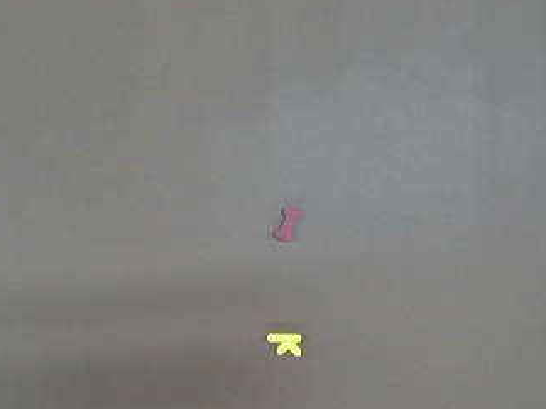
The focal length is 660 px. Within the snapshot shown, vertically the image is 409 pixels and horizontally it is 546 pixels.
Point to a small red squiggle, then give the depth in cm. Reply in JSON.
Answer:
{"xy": [286, 225], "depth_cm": 64.1}

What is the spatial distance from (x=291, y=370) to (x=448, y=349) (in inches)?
6.09

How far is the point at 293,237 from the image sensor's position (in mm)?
641

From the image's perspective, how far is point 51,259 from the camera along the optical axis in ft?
2.118

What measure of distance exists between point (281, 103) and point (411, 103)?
0.126 metres

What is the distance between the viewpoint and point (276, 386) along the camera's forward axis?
642 millimetres

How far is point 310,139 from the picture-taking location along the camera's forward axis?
0.641 m

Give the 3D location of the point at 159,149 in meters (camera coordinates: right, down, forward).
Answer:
(-0.112, -0.054, 0.643)

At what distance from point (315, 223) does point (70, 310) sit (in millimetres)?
258

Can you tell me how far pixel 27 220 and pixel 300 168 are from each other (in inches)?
10.86

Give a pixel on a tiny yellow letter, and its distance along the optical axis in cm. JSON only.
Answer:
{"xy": [286, 347], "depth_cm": 63.8}

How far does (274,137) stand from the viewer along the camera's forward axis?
0.641 m

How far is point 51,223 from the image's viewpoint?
0.645 m

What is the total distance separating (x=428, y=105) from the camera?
639mm

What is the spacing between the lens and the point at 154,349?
644 mm

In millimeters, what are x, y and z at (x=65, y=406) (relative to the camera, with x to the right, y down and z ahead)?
(-209, 203, 646)
